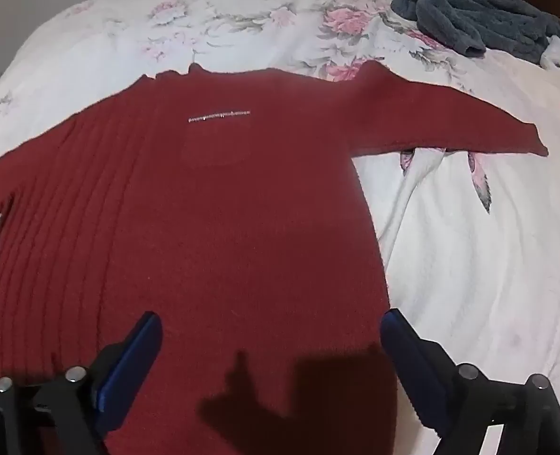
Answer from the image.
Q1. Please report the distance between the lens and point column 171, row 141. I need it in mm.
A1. 324 millimeters, roughly.

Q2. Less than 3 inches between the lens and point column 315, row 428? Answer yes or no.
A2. No

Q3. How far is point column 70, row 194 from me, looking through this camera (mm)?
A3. That's 282 millimeters.

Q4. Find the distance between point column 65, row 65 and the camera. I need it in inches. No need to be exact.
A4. That's 20 inches.

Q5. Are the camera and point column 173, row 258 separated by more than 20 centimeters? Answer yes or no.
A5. Yes

